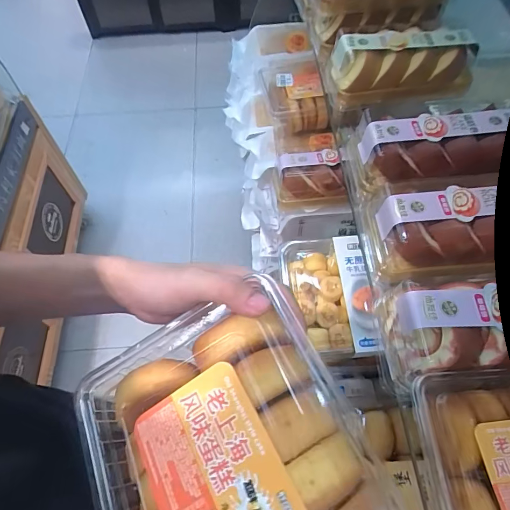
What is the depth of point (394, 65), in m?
0.546
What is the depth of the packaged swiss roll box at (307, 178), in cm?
64.0
